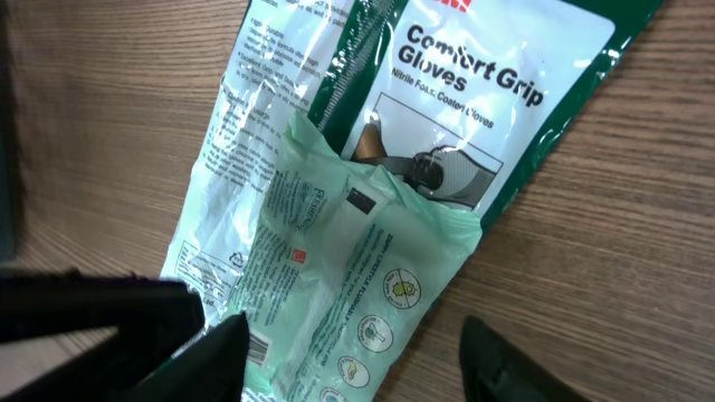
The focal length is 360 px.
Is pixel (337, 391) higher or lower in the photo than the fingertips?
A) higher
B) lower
B
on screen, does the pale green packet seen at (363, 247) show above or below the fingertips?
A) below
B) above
B
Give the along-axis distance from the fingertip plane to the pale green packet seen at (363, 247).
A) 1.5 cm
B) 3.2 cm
B
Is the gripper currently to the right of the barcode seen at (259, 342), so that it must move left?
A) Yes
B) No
A
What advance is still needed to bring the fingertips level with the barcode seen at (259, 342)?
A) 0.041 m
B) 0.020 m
A
